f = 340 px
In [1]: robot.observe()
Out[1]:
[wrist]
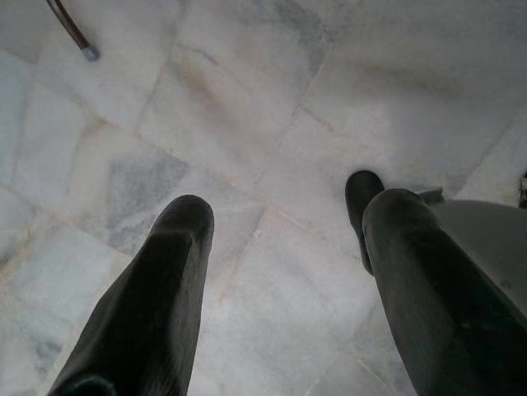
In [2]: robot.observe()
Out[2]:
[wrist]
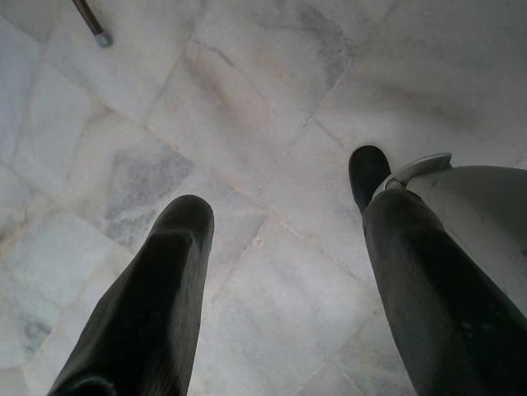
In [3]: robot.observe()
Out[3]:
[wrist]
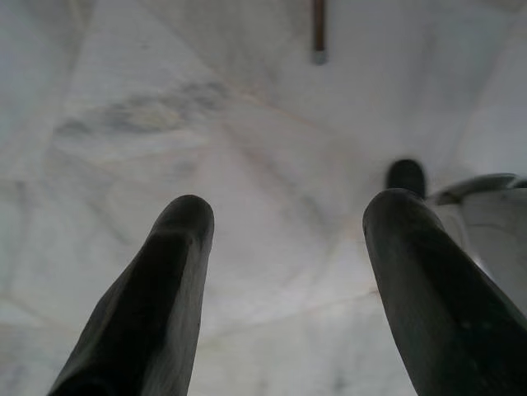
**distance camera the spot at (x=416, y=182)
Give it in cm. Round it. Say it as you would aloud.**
Fifty-six centimetres

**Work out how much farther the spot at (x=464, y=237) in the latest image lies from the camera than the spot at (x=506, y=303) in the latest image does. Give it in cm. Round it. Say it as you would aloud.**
Twenty-two centimetres

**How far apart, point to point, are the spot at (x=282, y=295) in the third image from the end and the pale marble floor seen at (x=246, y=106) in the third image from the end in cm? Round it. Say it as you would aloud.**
Thirty-six centimetres

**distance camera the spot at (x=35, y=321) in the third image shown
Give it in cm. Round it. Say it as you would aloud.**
Seventy-four centimetres

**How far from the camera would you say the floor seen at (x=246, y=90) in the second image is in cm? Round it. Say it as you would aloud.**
Sixty centimetres

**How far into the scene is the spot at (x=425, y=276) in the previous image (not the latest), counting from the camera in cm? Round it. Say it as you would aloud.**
Seven centimetres

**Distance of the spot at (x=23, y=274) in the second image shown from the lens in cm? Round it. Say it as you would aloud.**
Seventy-six centimetres

